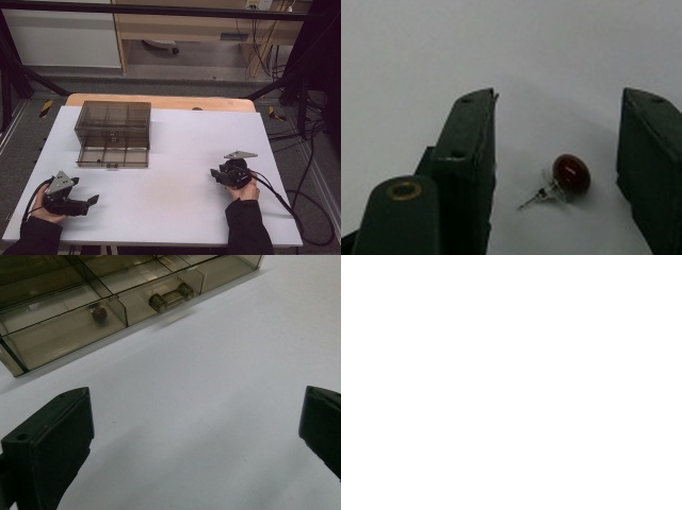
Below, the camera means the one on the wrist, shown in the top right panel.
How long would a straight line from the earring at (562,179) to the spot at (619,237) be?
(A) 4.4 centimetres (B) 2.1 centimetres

B

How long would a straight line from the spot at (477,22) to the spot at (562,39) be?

3.1 centimetres

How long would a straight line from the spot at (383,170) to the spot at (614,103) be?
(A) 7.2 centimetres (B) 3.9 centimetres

A

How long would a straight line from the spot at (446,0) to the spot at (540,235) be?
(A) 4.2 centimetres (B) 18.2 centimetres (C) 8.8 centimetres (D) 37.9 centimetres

C

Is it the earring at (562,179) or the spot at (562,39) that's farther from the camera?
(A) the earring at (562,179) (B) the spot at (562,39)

B

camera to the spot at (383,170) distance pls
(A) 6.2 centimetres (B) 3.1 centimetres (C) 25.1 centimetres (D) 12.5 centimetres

D

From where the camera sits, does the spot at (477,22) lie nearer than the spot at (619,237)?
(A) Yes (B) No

B

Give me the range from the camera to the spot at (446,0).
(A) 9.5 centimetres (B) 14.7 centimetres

B

